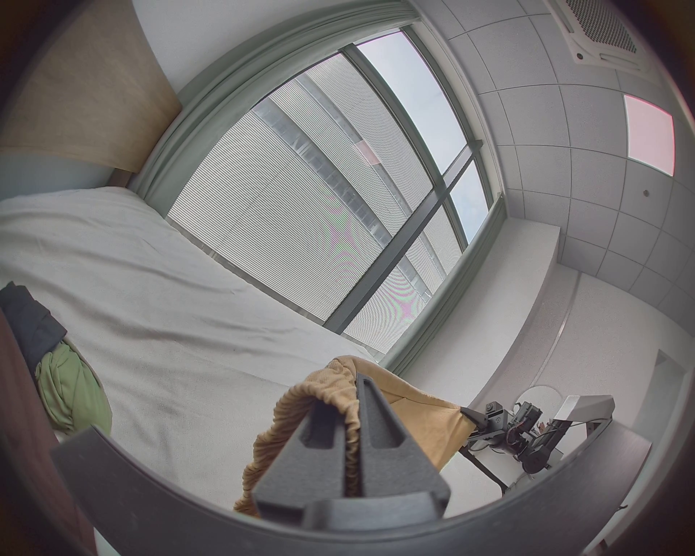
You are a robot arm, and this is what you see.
(1) Tell me the distance from the viewpoint to point (385, 361). Give it in metres. Tell me briefly.
Solution: Depth: 1.77 m.
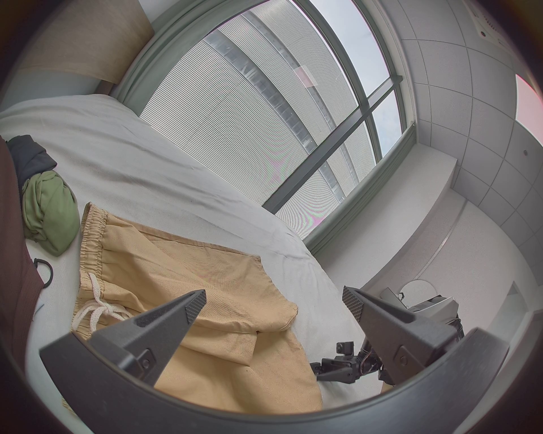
(2) Tell me the distance from the viewpoint to point (239, 172). Give it in metres. Tell me briefly.
Solution: Depth: 1.25 m.
